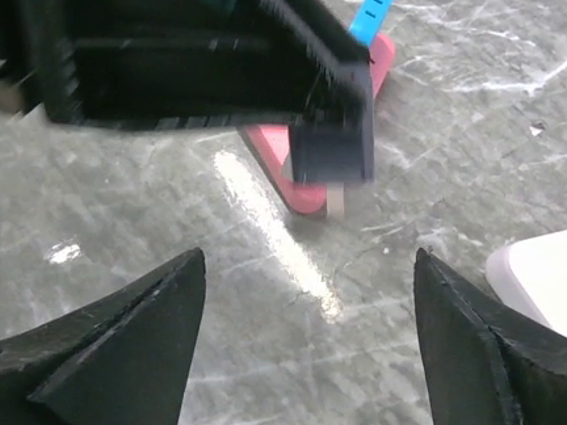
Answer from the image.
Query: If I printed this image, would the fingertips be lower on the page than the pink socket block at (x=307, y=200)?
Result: yes
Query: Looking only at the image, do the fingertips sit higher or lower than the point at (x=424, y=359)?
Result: higher
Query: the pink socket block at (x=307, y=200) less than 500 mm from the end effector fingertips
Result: yes
